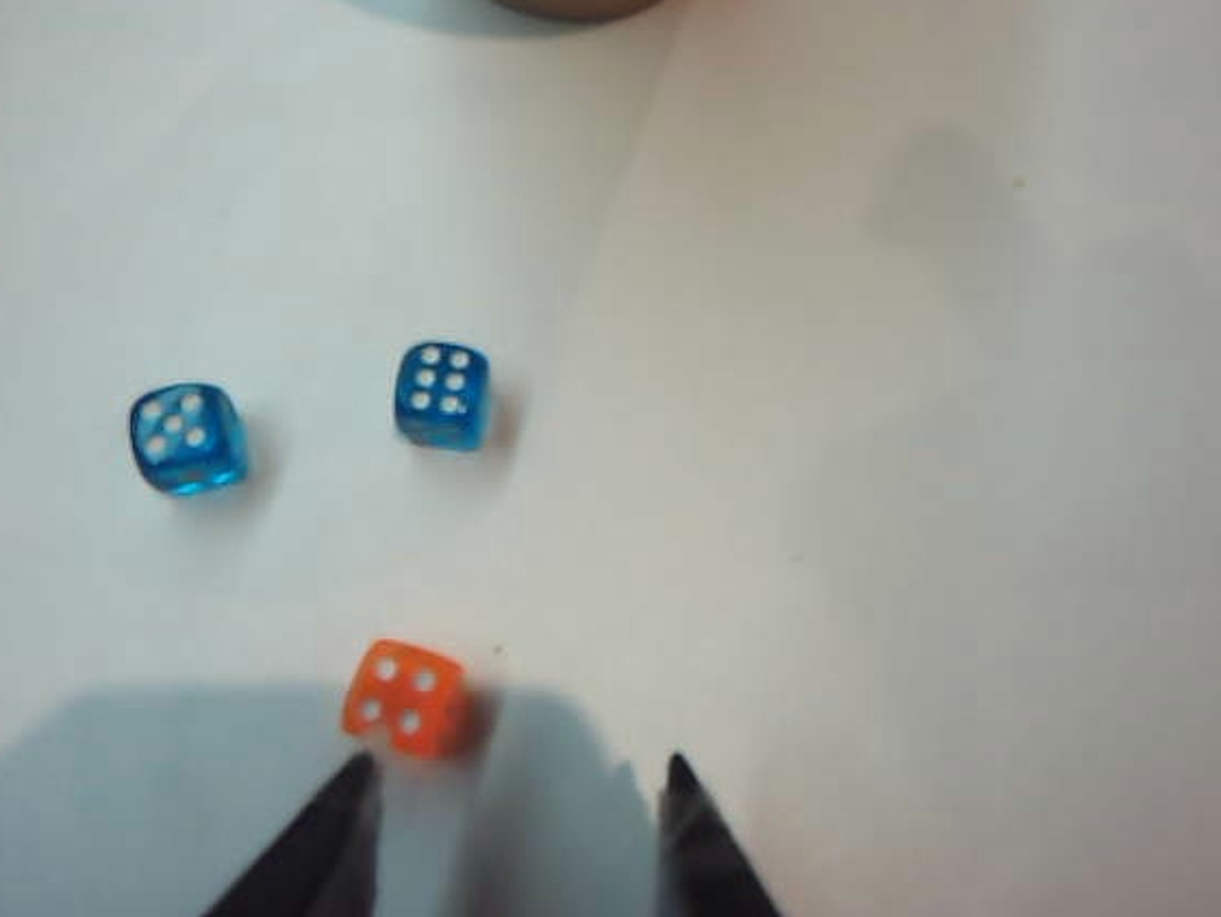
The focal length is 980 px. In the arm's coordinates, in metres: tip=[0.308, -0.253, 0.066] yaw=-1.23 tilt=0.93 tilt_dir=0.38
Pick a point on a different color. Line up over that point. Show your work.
Different color: pixel (407, 696)
Where the gripper would land: (549, 805)
Offset right in the picture: about -0.016 m
Offset up in the picture: about 0.011 m
Picture right, in the arm's axes = (cos(yaw), sin(yaw)) = (cos(-1.23), sin(-1.23)) = (0.334, -0.942)
Picture up, in the arm's axes = (-sin(yaw), cos(yaw)) = (0.942, 0.334)
Move = offset right * picture right + offset up * picture up = -0.016 * (0.334, -0.942) + 0.011 * (0.942, 0.334) = (0.005, 0.019) m
Target = tip + move = (0.308, -0.253) + (0.005, 0.019) = (0.313, -0.234) m
Length of the move = sqrt(0.005^2 + 0.019^2) = 0.01965 m
Lined up before the move (within 0.02 m)? 0.01965 < 0.02, so yes
